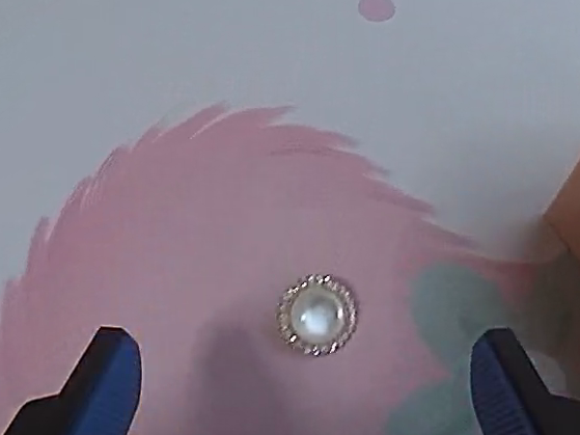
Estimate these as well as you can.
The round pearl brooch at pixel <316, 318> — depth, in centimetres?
15.5 centimetres
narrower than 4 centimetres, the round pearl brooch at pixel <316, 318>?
Yes
